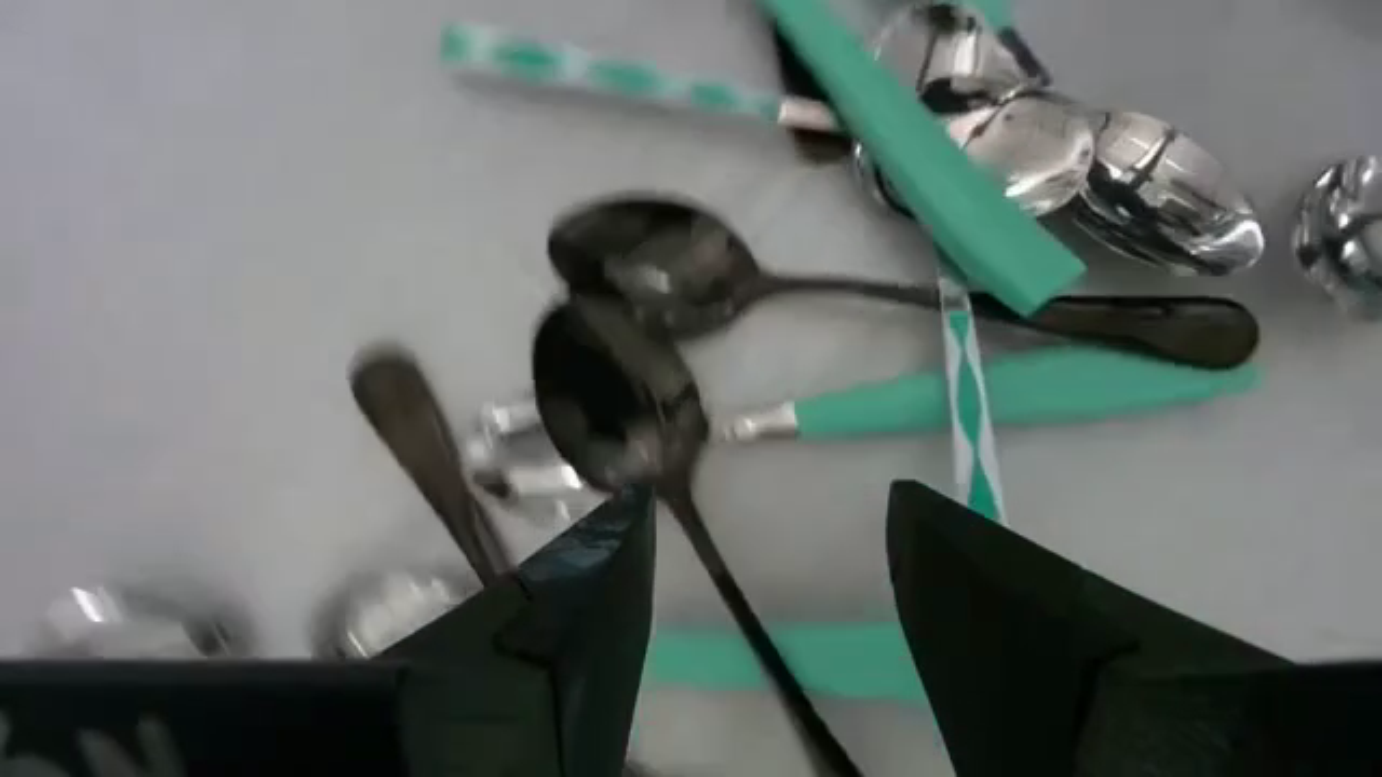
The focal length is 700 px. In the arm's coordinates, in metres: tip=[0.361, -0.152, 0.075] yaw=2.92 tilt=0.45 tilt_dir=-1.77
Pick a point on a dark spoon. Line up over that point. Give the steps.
Dark spoon: pixel (616, 400)
Spot straight below the gripper: (740, 496)
Error right in the image ≈ -0.031 m
Error up in the image ≈ 0.024 m
Image right, in the arm's axes = (cos(yaw), sin(yaw)) = (cos(2.92), sin(2.92)) = (-0.976, 0.220)
Image up, in the arm's axes = (-sin(yaw), cos(yaw)) = (-0.220, -0.976)
Move = error right × image right + error up × image up = -0.031 × (-0.976, 0.220) + 0.024 × (-0.220, -0.976) = (0.025, -0.030) m
New position = tip + move = (0.361, -0.152) + (0.025, -0.030) = (0.386, -0.182) m
Length of the move = √(0.025² + (-0.030)²) = 0.039 m
Lined up before the move (within 0.02 m)? 0.039 ≥ 0.02, so no
